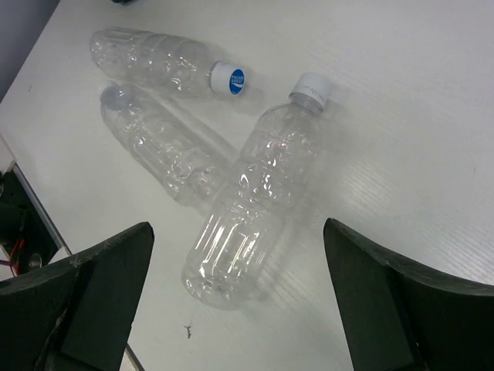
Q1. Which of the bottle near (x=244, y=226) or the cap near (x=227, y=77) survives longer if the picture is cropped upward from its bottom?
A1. the cap

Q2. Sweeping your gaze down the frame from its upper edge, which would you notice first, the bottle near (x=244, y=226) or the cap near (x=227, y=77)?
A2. the cap

